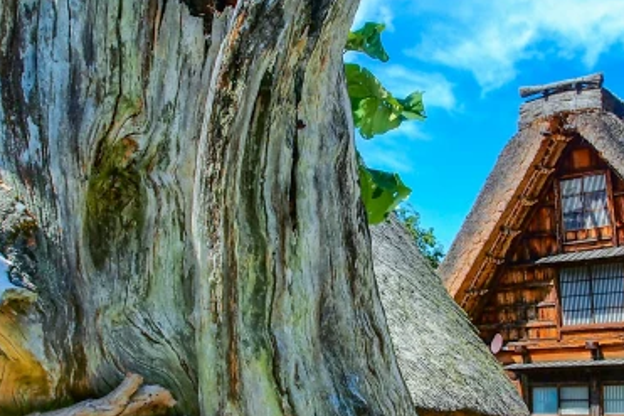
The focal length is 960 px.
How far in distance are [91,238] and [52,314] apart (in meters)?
0.34

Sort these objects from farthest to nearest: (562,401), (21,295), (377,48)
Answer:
(562,401) → (377,48) → (21,295)

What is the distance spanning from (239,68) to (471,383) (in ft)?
28.6

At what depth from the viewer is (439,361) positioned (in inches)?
422

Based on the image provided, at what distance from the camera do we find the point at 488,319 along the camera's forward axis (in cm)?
2039

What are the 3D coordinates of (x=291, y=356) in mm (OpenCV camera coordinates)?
(-60, 441, 2842)

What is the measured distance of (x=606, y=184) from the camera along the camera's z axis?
19295mm

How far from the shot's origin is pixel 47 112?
2.74m

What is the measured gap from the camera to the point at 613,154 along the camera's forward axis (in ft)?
59.6

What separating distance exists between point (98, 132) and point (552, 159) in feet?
59.0

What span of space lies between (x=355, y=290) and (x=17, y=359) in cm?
117

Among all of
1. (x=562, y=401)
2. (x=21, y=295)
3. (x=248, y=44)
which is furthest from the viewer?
(x=562, y=401)

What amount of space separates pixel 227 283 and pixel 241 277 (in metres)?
0.07

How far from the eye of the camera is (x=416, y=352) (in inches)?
410

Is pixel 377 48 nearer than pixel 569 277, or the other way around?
pixel 377 48

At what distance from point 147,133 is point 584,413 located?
17543 millimetres

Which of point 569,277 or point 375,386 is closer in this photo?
point 375,386

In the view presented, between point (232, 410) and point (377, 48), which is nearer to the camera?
point (232, 410)

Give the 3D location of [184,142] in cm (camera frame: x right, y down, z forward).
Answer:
(-38, -19, 287)

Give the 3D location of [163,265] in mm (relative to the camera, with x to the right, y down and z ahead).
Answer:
(-431, 168, 2816)

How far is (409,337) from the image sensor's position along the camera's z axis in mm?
10691

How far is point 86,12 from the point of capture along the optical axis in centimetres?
281

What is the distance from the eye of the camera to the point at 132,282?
276 centimetres
